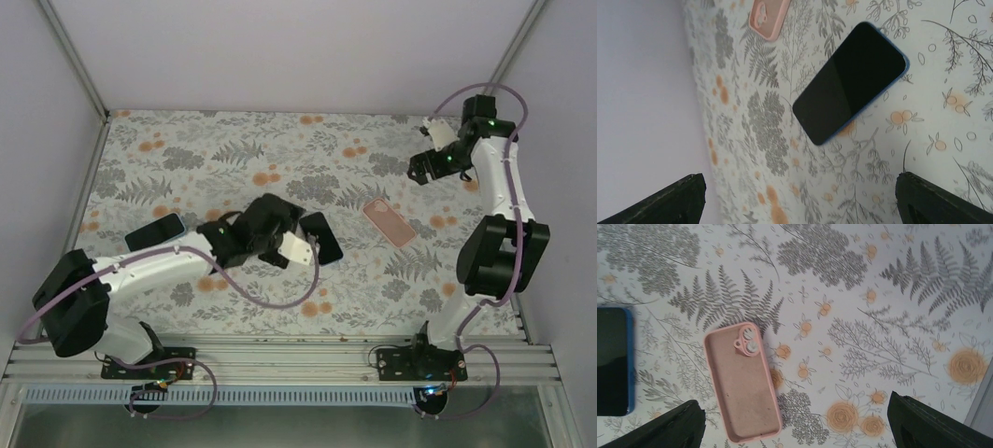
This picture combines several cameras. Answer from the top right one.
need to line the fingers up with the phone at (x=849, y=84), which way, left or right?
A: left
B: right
B: right
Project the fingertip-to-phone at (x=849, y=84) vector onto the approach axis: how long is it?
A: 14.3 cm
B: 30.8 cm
A: 14.3 cm
